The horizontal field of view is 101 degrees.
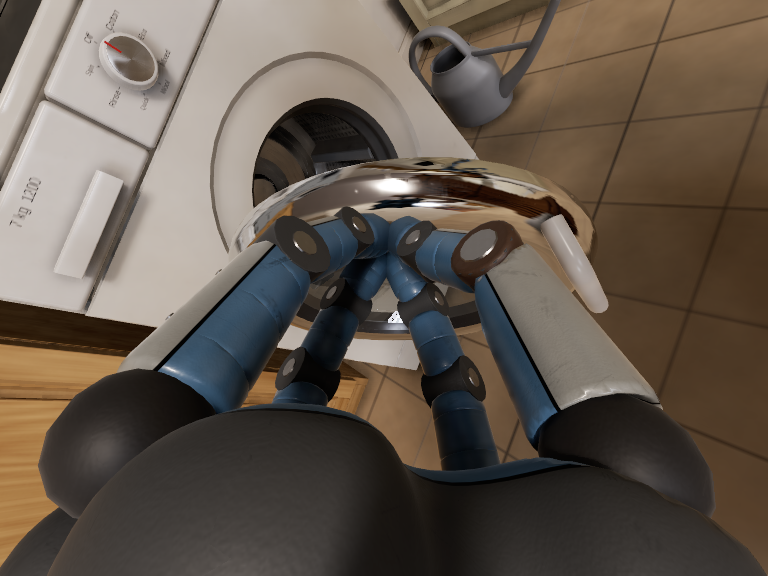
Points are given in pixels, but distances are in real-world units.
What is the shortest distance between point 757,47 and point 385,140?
739mm

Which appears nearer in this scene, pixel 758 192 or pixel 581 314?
pixel 581 314

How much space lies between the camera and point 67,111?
340mm

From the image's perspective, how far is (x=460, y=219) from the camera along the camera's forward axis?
24.7 centimetres

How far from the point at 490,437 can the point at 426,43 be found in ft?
5.34

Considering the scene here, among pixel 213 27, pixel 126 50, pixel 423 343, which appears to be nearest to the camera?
pixel 423 343

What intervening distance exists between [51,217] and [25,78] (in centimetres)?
13.5

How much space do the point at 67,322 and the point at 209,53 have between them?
1.785 feet

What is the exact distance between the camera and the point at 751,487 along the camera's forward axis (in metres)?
0.48

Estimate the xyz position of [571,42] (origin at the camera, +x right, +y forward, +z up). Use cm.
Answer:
(52.1, 88.7, 68.2)

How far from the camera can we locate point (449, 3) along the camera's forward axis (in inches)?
42.12

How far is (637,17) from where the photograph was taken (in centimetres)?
78.6

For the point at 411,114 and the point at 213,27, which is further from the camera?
the point at 411,114

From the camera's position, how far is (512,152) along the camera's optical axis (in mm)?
911

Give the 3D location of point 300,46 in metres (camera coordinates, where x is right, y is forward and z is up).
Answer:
(-0.127, 0.484, 0.366)

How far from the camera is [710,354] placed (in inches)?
21.36

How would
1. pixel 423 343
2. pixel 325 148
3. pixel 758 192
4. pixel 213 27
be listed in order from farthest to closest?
pixel 325 148 → pixel 758 192 → pixel 213 27 → pixel 423 343

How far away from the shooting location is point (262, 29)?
0.45m

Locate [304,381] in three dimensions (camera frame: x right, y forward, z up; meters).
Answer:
(-0.034, 0.137, -0.040)

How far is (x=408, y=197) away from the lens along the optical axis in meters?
0.23

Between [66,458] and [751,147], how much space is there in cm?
93.8

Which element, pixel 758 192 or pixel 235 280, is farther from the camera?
pixel 758 192

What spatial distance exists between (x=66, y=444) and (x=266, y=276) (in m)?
0.05
